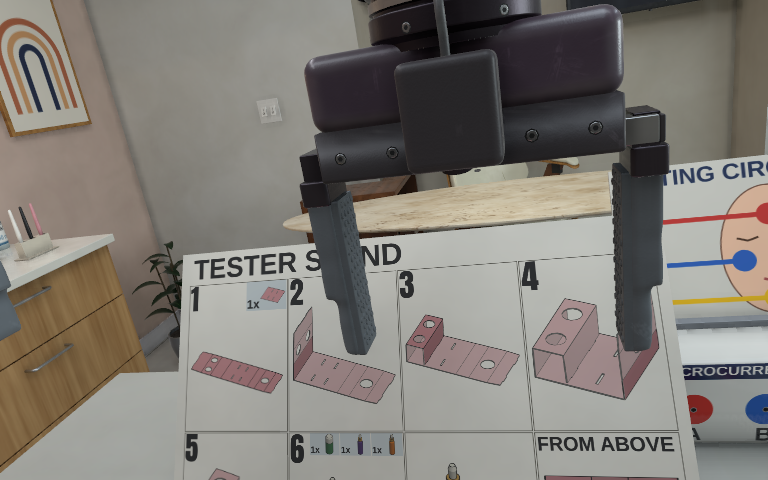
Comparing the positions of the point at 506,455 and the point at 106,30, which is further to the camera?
the point at 106,30

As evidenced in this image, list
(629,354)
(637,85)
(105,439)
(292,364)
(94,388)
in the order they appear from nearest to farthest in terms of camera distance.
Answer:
(629,354), (292,364), (105,439), (94,388), (637,85)

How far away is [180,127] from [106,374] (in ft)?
4.793

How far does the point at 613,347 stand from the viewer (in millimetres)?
392

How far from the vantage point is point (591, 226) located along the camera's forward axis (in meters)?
0.412

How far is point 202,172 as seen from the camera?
2.918 meters

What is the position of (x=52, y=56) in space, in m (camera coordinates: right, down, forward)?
(-1.589, -0.879, 2.484)

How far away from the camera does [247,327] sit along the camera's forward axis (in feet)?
1.539

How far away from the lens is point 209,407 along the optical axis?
46.3 centimetres

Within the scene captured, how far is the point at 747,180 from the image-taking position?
54.3cm

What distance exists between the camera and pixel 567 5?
2.419 meters

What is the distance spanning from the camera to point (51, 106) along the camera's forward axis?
8.052 ft

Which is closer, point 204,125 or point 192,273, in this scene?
point 192,273

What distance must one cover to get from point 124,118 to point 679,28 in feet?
9.664

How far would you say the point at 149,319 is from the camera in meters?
3.006

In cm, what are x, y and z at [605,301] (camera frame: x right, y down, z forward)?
(17.1, 4.7, 39.9)

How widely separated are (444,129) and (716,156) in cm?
307.2

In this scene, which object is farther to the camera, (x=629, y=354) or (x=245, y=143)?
(x=245, y=143)

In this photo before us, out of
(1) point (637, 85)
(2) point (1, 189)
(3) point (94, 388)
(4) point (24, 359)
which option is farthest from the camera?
(1) point (637, 85)

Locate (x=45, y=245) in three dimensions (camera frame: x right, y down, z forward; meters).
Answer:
(-1.198, 0.019, 1.835)

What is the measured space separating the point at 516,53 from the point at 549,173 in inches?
103.62

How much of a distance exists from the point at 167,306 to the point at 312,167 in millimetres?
3253

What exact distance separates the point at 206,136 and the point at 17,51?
2.920 ft
